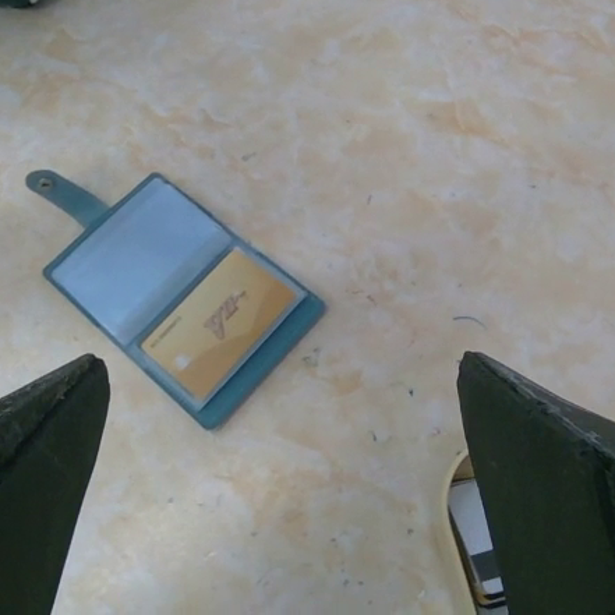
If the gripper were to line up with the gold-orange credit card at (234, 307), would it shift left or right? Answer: Hmm, left.
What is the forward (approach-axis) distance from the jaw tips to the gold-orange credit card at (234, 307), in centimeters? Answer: 14.8cm.
